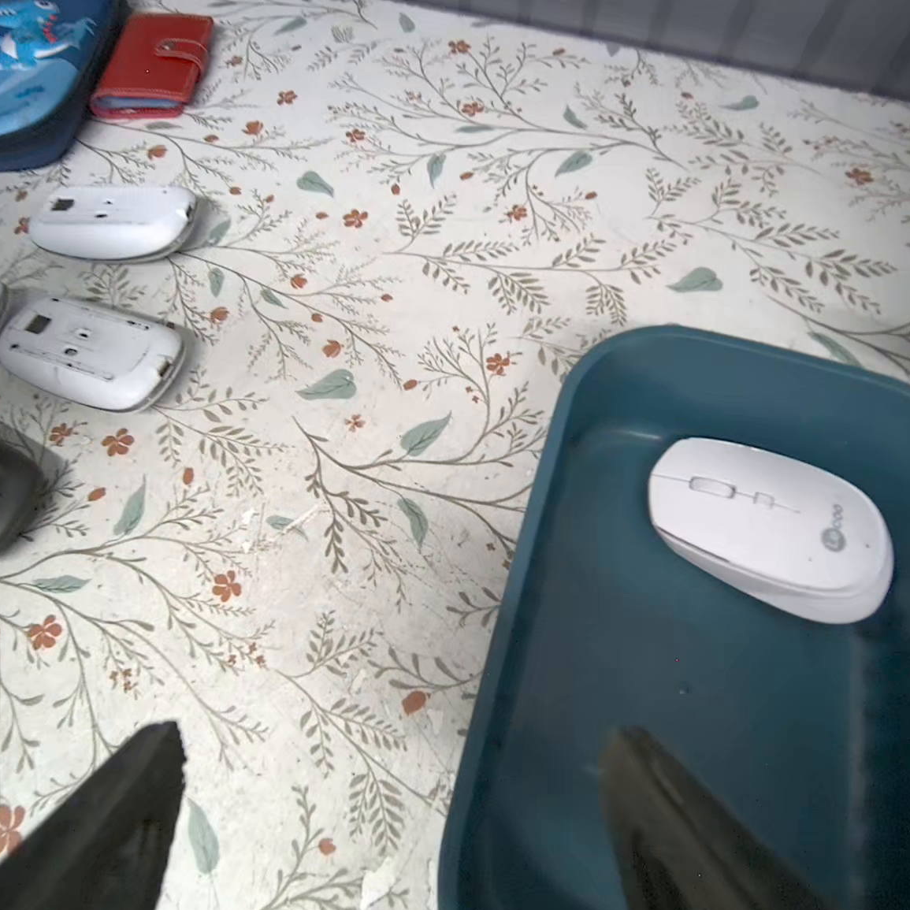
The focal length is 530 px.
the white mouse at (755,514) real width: 58 millimetres.
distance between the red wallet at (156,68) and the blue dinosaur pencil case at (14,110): 108 millimetres.
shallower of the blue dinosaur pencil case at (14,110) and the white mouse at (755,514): The white mouse.
